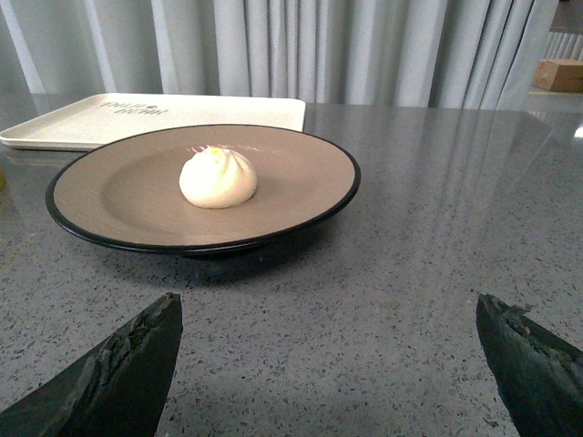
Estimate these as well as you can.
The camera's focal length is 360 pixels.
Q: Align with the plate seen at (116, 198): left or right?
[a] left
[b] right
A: a
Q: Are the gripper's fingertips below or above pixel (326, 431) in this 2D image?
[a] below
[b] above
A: b
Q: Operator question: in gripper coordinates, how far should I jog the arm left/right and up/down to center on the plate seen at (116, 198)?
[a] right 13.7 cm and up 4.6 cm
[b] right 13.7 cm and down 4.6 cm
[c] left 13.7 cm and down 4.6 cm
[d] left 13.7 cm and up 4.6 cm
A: c
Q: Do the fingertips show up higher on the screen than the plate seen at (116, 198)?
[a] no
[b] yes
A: a
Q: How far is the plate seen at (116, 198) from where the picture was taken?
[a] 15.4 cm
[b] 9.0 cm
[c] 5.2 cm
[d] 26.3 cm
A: d
